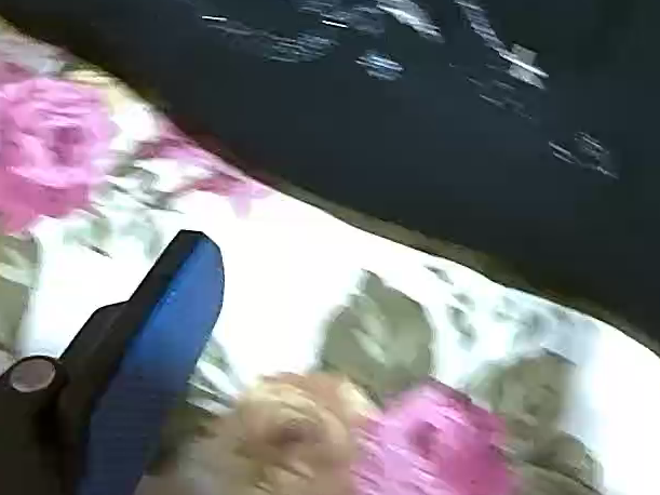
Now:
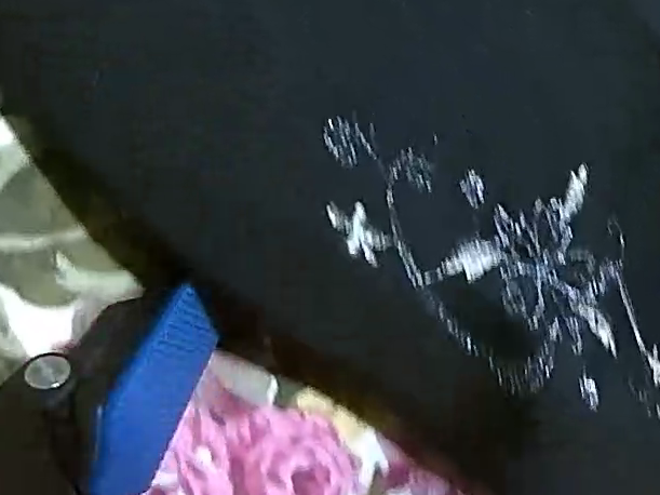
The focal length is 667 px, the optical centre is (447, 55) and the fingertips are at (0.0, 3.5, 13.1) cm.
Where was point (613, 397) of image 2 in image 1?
[424, 75]
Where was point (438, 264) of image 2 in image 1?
out of view
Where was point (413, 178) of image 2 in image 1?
out of view
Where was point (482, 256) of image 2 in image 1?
out of view
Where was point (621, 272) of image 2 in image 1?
out of view
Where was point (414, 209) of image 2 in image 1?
out of view
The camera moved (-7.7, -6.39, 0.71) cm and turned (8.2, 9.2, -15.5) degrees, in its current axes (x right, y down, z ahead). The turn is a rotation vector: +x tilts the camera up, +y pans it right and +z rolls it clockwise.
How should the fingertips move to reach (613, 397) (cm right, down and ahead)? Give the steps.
In image 1: (424, 75)
Lens distortion: significant, but it mostly cancels in the depth
Corrected for the turn = (424, 75) rotated by (-8.2, -9.2, 15.5) degrees = (297, 150)
Disparity in x = 297 - 613 = -316 px
Pixels from centre = 297 - 447 = -150 px
Depth = (focal length * move right - pixels from centre * move ahead) / disparity = (667 * (-7.7) - (-150) * 0.71) / (-316) = (-5135.9 - (-106.5)) / (-316) = -5029.4 / (-316) = 15.9 cm
Right of the camera: about 4.5 cm
Down from the camera: about 9.2 cm
From the fingertips = (right, down, depth) - fingertips = (4.5, 9.2, 15.9) - (0.0, 3.5, 13.1) = (4.5, 5.7, 2.8) cm
Would the fingertips close on that exact spot? no
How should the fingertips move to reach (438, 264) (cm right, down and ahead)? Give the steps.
In image 1: out of view, so can't triangulate
Depth: about 13.8 cm
Right of the camera: about -0.2 cm
Down from the camera: about 4.5 cm
From the fingertips = (right, down, depth) - fingertips = (-0.2, 4.5, 13.8) - (0.0, 3.5, 13.1) = (-0.2, 1.0, 0.7) cm
Would the fingertips close on that exact spot? maybe
